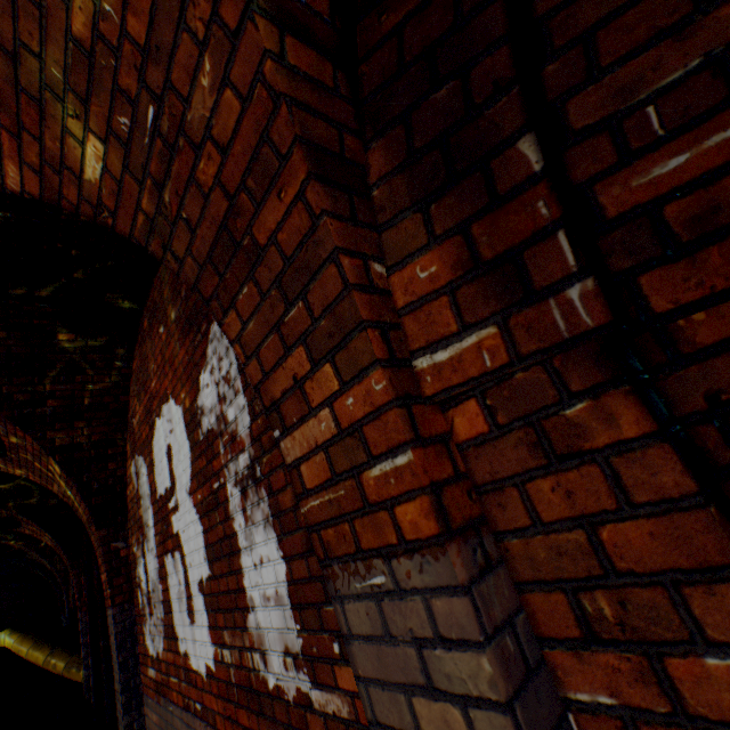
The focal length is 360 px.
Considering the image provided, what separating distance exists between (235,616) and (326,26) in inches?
101

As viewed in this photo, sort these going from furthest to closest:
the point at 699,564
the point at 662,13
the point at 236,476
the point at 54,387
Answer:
the point at 54,387, the point at 236,476, the point at 662,13, the point at 699,564

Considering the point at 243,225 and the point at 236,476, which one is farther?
the point at 236,476

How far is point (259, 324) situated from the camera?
3.70 feet

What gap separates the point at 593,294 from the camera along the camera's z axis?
0.60 m

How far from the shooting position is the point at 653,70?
64cm

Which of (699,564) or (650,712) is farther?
(650,712)

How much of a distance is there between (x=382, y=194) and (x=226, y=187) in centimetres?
48

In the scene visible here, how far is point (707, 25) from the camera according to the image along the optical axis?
0.60 m

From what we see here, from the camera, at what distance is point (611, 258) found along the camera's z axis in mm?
679

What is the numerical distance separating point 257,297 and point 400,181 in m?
0.53

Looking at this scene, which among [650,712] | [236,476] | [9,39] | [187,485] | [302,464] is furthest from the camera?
[187,485]

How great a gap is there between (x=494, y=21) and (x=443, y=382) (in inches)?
28.4

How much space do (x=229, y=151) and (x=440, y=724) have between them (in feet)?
4.72

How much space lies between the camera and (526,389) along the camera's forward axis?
2.27 feet

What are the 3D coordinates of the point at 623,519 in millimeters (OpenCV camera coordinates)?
(410, 245, 580)

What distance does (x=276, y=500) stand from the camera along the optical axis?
164 cm

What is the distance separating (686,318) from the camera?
64 centimetres

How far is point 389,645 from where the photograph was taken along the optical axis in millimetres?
827

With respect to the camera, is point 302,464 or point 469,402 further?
point 302,464

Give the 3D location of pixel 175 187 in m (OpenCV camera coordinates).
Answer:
(-0.63, -0.58, 1.20)

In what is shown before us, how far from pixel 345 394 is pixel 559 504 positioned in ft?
1.62

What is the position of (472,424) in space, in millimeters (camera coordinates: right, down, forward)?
(230, 128, 779)
